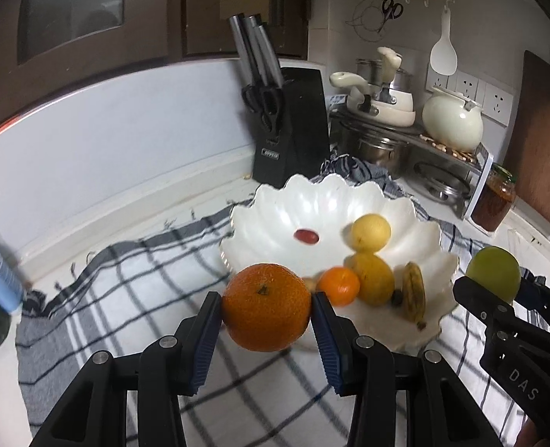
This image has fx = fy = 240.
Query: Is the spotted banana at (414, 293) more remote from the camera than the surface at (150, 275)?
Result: No.
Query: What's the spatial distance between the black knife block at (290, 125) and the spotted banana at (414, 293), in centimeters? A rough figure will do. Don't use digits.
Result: Thirty-one centimetres.
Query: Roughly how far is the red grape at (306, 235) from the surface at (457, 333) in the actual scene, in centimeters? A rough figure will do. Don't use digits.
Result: Twenty-six centimetres.
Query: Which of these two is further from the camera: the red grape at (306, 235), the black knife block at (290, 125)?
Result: The black knife block.
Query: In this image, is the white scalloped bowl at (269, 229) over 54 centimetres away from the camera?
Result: No.
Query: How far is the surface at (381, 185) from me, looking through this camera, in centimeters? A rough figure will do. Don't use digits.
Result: Forty-eight centimetres.
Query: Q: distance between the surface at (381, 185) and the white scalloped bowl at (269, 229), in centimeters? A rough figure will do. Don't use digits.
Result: Thirty centimetres.
